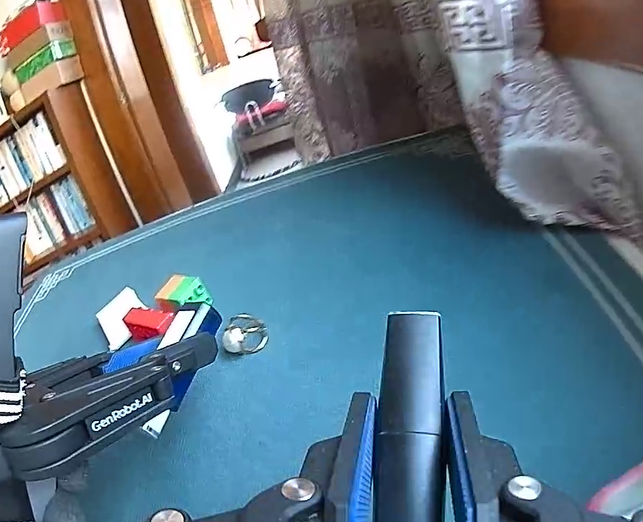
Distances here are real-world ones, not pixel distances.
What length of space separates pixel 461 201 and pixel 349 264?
0.132 metres

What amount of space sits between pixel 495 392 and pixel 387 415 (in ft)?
0.509

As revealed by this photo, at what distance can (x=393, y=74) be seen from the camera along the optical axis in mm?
622

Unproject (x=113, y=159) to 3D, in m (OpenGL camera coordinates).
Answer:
(-0.796, 0.384, -1.480)

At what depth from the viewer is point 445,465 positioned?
9.7cm

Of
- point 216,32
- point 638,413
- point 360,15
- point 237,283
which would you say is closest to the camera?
point 638,413

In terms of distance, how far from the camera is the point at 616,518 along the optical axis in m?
0.058

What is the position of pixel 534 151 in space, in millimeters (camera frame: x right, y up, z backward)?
(177, 97, -329)

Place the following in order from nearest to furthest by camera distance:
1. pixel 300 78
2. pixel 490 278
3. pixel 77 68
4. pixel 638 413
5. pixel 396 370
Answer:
pixel 396 370, pixel 638 413, pixel 490 278, pixel 300 78, pixel 77 68

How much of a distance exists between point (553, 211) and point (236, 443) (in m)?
0.311

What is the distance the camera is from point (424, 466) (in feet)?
0.314

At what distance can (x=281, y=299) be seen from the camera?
378 millimetres

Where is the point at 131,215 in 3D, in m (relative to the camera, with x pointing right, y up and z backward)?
(-0.736, 0.181, -1.554)

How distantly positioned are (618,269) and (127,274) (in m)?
0.543

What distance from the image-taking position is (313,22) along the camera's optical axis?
0.539 metres

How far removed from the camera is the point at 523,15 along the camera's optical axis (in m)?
0.328

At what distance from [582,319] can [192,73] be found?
3.032m

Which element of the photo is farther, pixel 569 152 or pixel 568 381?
pixel 569 152

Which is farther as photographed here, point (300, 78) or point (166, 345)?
point (300, 78)

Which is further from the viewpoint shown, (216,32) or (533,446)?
(216,32)

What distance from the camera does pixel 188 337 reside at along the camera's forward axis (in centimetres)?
23.8

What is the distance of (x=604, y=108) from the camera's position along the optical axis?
306mm

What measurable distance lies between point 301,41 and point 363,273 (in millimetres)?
408
